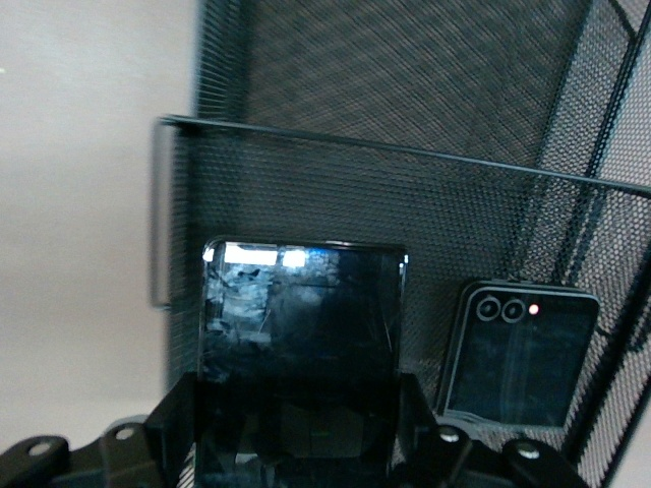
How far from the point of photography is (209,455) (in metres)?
0.14

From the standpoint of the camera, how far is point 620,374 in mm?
225

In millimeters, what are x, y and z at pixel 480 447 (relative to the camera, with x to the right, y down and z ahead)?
(43, 57, 109)

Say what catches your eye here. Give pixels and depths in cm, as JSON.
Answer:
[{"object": "small black flip phone", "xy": [524, 351], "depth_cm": 20.1}]

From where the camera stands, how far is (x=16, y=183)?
0.936ft

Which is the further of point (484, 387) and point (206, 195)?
point (484, 387)

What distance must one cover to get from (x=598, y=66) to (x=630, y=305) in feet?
0.55

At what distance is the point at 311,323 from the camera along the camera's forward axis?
0.461 ft

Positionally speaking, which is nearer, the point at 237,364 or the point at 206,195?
the point at 237,364

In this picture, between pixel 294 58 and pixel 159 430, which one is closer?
pixel 159 430

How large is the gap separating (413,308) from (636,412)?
15.9 cm

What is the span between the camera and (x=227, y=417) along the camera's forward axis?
0.465 feet

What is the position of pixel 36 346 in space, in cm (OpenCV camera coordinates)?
(-24.2, 8.3, 32.3)

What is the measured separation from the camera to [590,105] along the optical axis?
275 millimetres

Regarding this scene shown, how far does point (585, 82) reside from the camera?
282 mm

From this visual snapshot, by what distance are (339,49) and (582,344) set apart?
23.9cm

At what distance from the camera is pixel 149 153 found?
0.29 meters

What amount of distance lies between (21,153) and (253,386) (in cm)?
26.5
